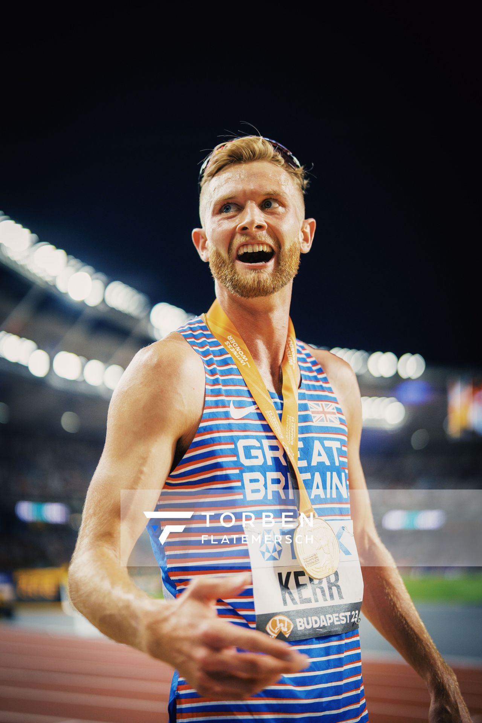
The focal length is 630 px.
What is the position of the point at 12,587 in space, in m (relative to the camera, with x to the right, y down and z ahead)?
(-5.83, 5.75, 16.02)

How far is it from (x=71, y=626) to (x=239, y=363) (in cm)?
1392

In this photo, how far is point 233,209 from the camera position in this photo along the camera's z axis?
6.47 feet

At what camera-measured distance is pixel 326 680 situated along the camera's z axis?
64.7 inches

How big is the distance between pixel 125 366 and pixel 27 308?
18.0 feet

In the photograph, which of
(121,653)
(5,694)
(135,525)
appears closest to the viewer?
(135,525)

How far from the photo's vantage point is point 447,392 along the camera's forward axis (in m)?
32.2

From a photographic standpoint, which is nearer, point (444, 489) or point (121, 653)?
point (121, 653)

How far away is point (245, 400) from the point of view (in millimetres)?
1803

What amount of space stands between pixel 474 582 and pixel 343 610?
21568mm

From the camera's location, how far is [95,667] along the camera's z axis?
378 inches

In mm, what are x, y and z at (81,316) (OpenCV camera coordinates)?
(-5164, -1454, 20312)

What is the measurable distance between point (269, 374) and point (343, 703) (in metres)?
0.96

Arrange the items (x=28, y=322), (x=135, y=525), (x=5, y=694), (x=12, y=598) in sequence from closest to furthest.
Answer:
1. (x=135, y=525)
2. (x=5, y=694)
3. (x=12, y=598)
4. (x=28, y=322)

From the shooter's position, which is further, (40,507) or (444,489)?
(444,489)

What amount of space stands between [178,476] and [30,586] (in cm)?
1686

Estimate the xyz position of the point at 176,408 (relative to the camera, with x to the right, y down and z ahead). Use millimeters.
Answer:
(-165, 122, 1619)

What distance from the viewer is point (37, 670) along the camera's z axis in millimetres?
9469

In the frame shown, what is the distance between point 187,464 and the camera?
166 cm

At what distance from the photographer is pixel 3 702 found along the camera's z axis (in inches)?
301

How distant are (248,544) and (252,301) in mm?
758

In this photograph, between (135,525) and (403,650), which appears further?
(403,650)

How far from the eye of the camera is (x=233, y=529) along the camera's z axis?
1.62 meters
